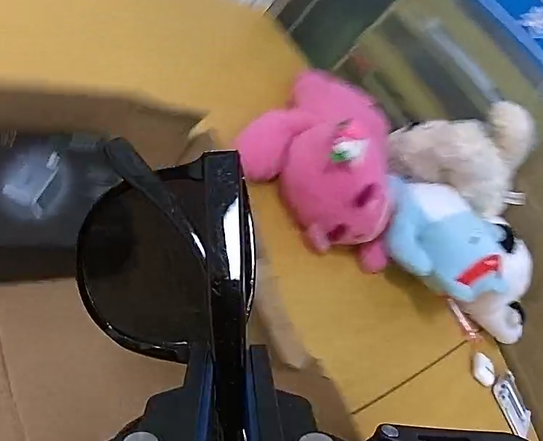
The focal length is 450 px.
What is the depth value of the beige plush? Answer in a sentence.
The depth is 504 millimeters.
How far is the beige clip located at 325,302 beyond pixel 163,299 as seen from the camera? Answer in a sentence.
This photo doesn't show any beige clip.
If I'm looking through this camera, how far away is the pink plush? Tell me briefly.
Depth: 430 millimeters.
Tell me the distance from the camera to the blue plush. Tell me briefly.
About 482 millimeters.
